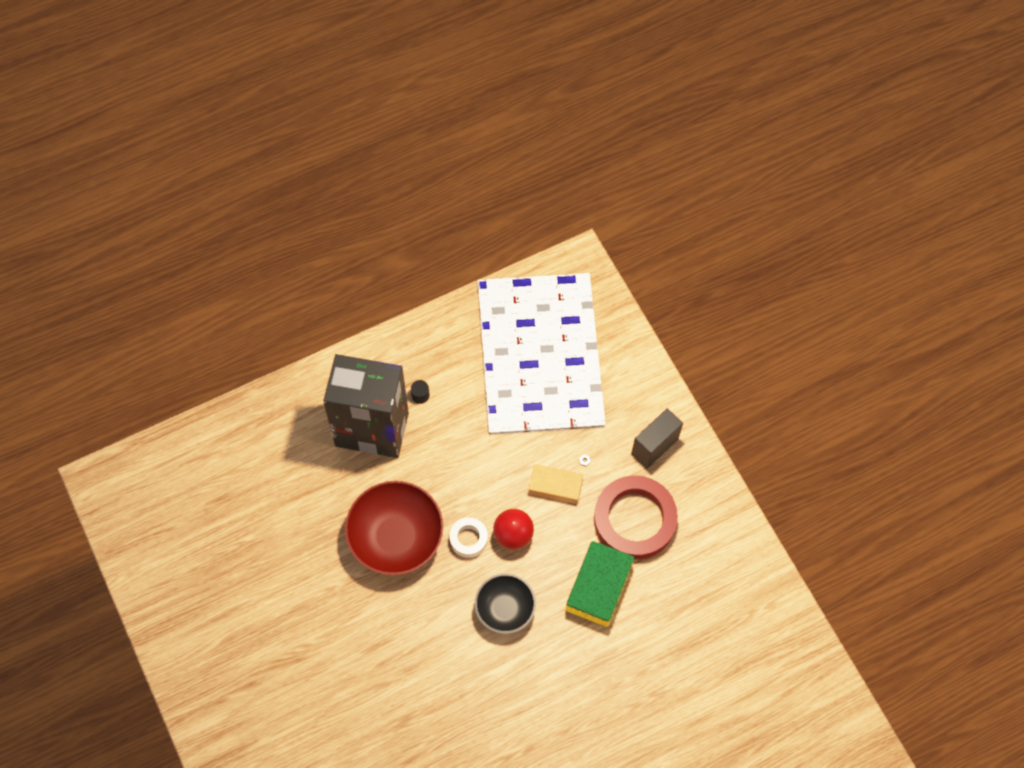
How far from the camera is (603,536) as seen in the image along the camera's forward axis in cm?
212.4

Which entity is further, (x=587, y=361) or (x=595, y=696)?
(x=587, y=361)

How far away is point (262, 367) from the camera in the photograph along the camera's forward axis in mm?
3153

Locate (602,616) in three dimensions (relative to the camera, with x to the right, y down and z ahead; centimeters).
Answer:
(12.1, 31.0, 207.0)

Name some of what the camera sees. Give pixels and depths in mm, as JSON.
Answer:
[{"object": "ball", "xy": [513, 529], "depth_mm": 2094}]

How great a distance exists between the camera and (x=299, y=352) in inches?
124.68

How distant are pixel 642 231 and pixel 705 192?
16.8 cm

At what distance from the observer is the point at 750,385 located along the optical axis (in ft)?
10.329

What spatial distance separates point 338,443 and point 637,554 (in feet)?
1.462

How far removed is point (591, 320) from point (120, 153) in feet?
4.924

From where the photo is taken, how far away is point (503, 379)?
2.229 metres

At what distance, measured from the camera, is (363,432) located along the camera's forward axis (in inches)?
83.49

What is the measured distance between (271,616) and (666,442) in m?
0.591

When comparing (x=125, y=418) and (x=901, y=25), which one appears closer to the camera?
(x=125, y=418)

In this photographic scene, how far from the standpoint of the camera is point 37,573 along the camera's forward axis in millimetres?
2979

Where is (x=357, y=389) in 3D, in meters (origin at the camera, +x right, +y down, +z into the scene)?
(-0.204, 0.007, 2.046)

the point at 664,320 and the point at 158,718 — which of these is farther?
the point at 664,320

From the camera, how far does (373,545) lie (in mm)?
2136
